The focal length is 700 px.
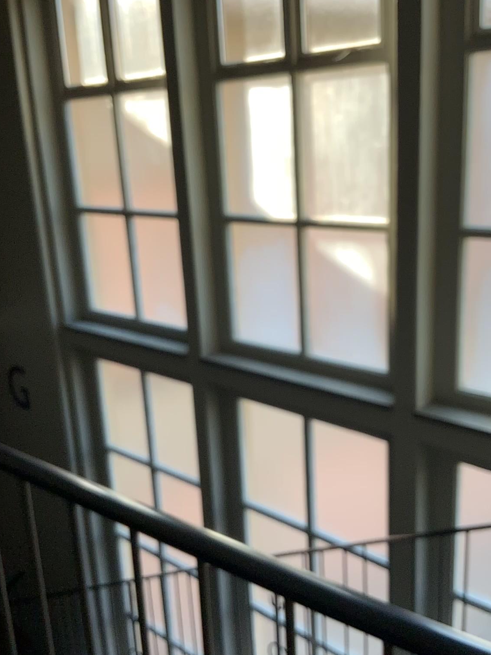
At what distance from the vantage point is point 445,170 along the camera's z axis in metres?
3.38

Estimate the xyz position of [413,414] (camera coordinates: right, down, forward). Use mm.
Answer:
(878, 454, 3655)

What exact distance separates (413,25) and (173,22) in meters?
1.68

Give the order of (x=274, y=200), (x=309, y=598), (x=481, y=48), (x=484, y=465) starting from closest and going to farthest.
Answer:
(x=309, y=598) → (x=481, y=48) → (x=484, y=465) → (x=274, y=200)

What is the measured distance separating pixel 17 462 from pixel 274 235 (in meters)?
3.41

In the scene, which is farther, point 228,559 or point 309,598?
point 228,559

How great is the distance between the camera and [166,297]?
16.3 feet

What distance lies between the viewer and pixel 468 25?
3.16 metres

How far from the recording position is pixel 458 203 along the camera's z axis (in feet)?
11.3

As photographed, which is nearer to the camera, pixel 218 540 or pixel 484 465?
pixel 218 540

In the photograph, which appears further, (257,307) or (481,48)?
(257,307)

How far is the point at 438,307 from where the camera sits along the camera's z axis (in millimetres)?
3556

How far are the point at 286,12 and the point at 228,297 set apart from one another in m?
1.78

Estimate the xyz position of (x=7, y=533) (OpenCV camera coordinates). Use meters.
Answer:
(-0.45, 0.40, 1.36)

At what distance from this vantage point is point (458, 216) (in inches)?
136

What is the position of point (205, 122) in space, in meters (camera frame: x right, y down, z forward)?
(-0.25, -1.28, 4.43)

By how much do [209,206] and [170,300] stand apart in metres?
0.77

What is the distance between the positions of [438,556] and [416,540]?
0.17m

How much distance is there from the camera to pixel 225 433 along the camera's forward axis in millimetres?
4922

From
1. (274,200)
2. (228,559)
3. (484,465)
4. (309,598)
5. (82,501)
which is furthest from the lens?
(274,200)

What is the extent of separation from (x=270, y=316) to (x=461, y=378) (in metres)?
1.35

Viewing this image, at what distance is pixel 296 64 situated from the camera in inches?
151

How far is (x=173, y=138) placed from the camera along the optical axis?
4.48 meters
